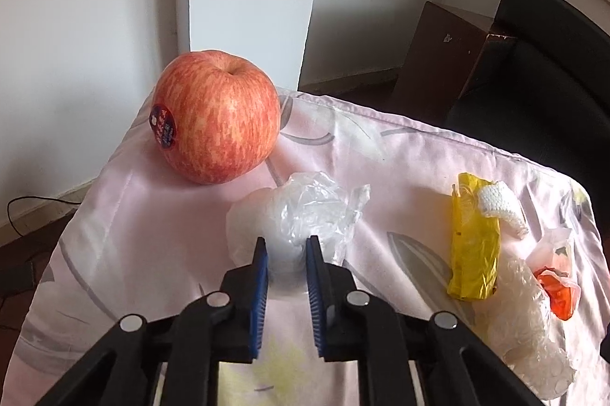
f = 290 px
- depth at the red apple (inches): 5.5
- the red apple breadth (inches): 3.0
